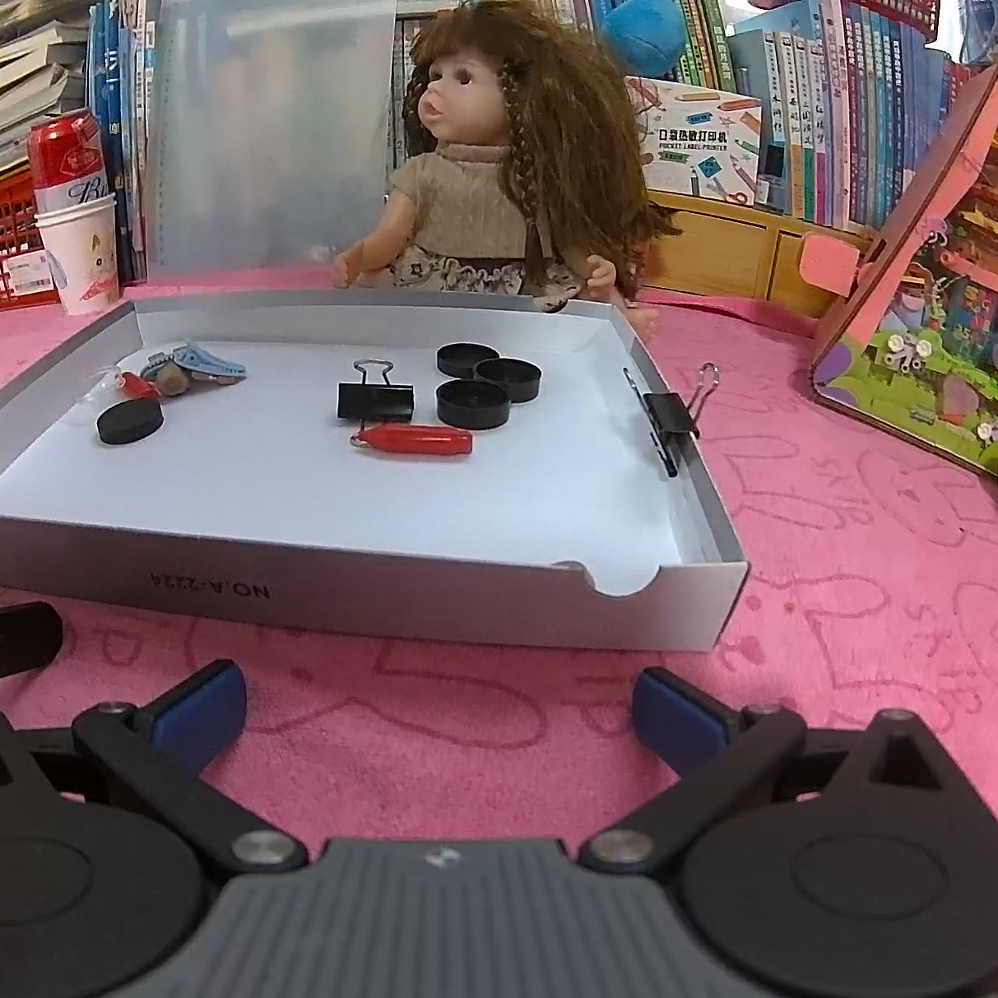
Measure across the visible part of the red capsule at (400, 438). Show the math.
True size ≈ 4.9 cm
Edge pixels: (352, 436), (472, 442)
Size in the image = √((472 − 352)² + (442 − 436)²) = 120 px
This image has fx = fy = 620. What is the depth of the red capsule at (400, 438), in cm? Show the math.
Depth = focal length × true size / size in the image = 620 × 4.9 / 120 = 25.3 cm
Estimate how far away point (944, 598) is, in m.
0.187
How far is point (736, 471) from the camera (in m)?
0.254
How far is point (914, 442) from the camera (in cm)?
28.7
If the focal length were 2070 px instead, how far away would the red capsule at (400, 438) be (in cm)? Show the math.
Depth = focal length × true size / size in the image = 2070 × 4.9 / 120 = 84.5 cm
